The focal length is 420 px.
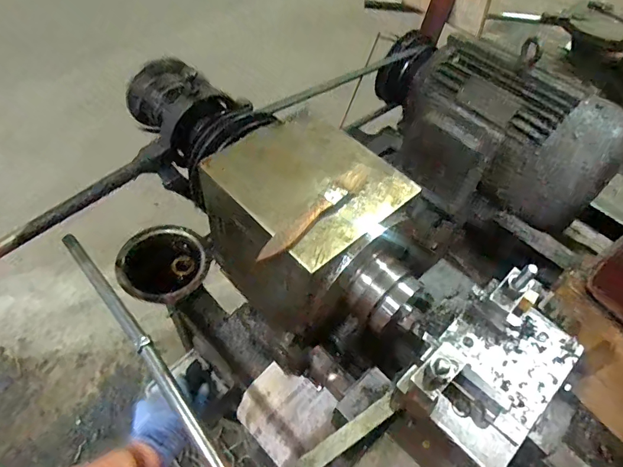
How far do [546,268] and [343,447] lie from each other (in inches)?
24.22

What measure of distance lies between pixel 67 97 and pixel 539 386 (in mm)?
800

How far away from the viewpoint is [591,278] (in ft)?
1.69

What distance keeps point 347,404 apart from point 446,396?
10.7 centimetres

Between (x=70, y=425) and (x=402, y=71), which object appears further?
(x=70, y=425)

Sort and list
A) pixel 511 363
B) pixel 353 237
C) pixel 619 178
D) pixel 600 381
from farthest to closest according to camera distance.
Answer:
pixel 619 178, pixel 600 381, pixel 511 363, pixel 353 237

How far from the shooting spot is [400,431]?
1.385 ft

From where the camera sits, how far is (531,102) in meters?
0.57

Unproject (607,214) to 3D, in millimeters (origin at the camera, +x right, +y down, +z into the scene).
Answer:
(602, -38, 858)

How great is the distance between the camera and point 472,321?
1.488ft

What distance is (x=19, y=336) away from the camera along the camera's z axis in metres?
1.32

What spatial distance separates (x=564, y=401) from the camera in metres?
0.46

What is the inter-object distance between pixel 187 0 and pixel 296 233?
0.65 metres

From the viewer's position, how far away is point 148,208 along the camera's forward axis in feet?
5.82

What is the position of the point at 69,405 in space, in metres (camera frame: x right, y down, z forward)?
(-0.711, 0.506, 1.243)

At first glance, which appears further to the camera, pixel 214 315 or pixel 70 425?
pixel 70 425

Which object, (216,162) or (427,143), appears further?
(427,143)

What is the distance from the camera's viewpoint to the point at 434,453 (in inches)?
16.25

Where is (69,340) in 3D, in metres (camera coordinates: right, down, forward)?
(-0.799, 0.352, 1.396)

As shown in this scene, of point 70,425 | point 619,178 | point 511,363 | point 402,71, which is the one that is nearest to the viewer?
point 511,363

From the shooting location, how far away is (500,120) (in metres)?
0.58

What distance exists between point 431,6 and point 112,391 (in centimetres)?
135.2

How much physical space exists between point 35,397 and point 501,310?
140.9cm
